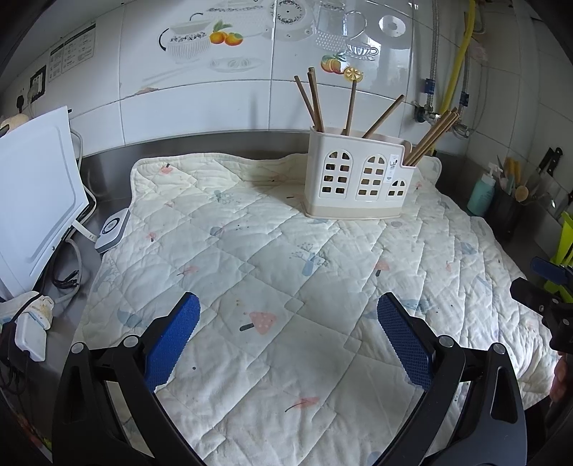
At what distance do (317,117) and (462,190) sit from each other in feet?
2.00

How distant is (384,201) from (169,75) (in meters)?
0.48

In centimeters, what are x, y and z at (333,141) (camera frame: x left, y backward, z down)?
(-6.4, -29.1, -12.9)

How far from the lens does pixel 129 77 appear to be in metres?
0.28

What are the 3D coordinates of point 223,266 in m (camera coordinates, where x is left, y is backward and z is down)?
(0.080, -0.263, 0.043)

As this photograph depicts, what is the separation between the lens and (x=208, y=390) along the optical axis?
14.2 centimetres

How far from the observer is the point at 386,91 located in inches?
15.89

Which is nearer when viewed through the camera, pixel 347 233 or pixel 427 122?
pixel 347 233

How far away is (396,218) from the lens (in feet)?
1.26

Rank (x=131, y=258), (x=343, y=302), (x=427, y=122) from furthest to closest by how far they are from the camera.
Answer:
(x=427, y=122) → (x=131, y=258) → (x=343, y=302)

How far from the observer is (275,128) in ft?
1.40

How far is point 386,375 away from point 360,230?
0.757ft

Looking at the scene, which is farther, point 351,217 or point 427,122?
point 427,122

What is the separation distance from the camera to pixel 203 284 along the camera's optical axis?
0.777 ft

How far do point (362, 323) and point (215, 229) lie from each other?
0.24 meters

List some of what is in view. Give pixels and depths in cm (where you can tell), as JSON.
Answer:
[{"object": "cream utensil holder", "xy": [358, 176], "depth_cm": 32.6}, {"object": "quilted mat", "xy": [286, 272], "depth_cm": 26.4}, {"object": "white board", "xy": [32, 200]}]

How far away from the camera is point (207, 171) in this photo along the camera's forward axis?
41.2 centimetres

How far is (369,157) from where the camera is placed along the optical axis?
0.31 m
